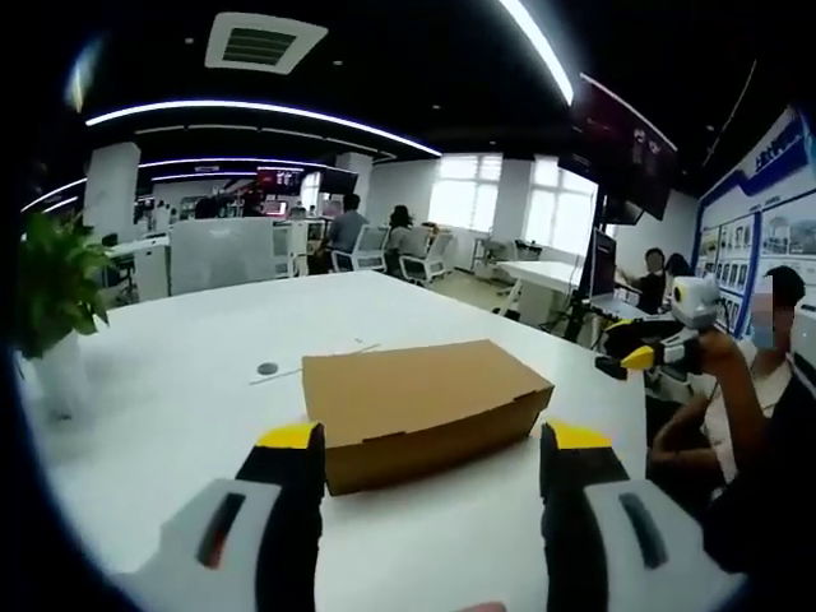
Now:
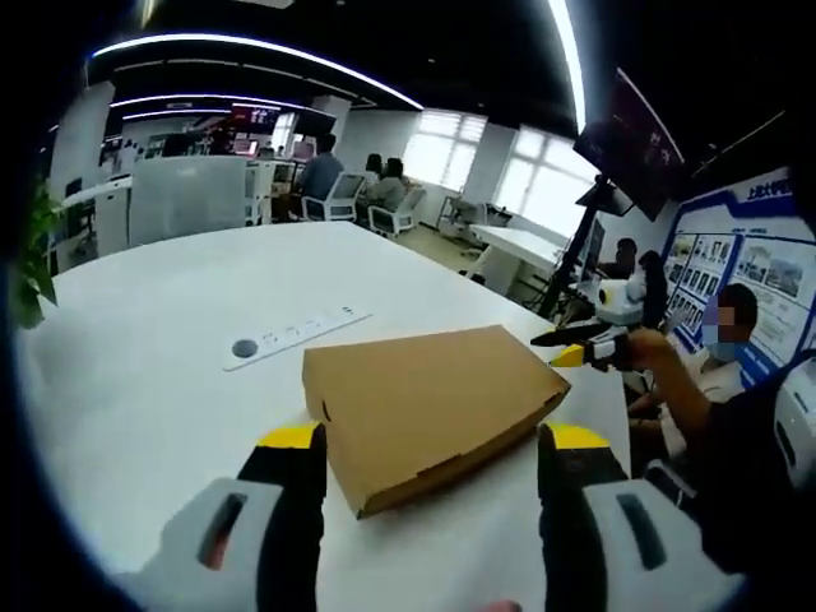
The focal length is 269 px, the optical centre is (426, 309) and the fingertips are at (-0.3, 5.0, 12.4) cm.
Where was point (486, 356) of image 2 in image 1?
[470, 363]
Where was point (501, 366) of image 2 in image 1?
[483, 370]
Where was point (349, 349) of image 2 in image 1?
[343, 358]
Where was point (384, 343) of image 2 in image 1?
[376, 354]
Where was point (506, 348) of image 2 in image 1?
[491, 356]
